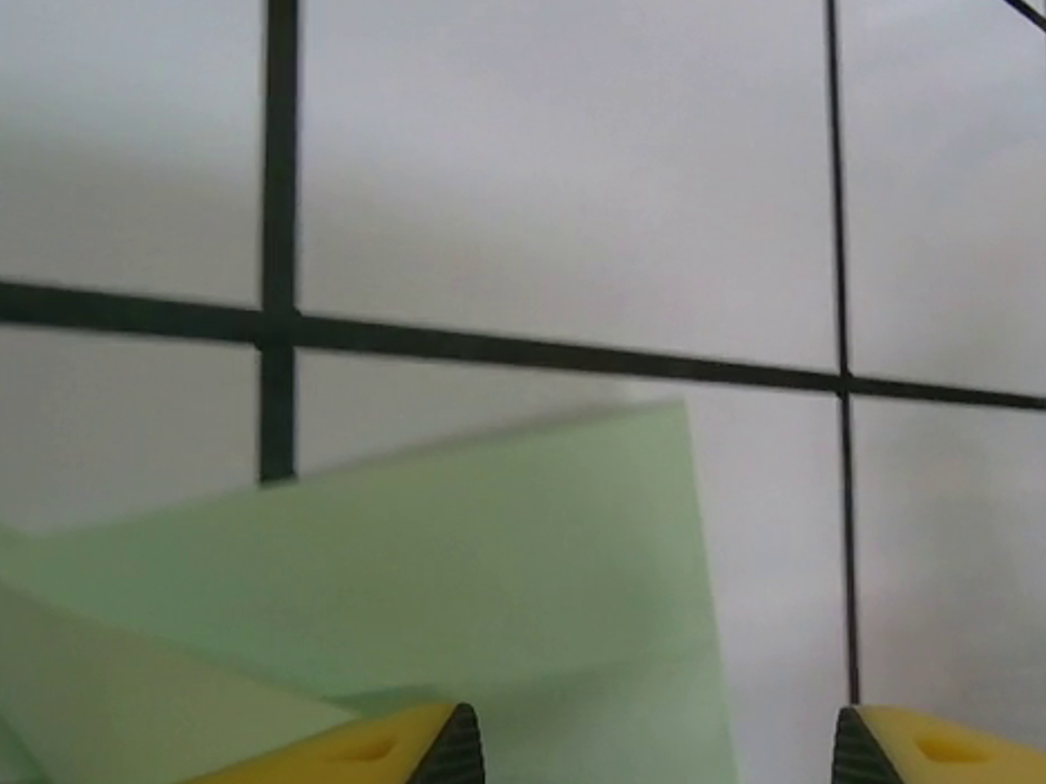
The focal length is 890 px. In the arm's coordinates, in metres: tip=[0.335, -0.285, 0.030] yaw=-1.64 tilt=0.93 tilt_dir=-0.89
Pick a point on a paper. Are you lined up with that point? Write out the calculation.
Paper: pixel (517, 575)
Going straight down, the gripper lands at: (535, 714)
Offset right in the image ≈ -0.003 m
Offset up in the image ≈ 0.017 m
Image right, in the arm's axes = (cos(yaw), sin(yaw)) = (cos(-1.64), sin(-1.64)) = (-0.069, -0.998)
Image up, in the arm's axes = (-sin(yaw), cos(yaw)) = (0.998, -0.069)
Move = offset right * image right + offset up * image up = -0.003 * (-0.069, -0.998) + 0.017 * (0.998, -0.069) = (0.017, 0.002) m
Goal = tip + move = (0.335, -0.285) + (0.017, 0.002) = (0.352, -0.283) m
Distance to move = sqrt(0.017^2 + 0.002^2) = 0.017 m
Lined up (within 0.02 m)? 0.017 < 0.02, so yes
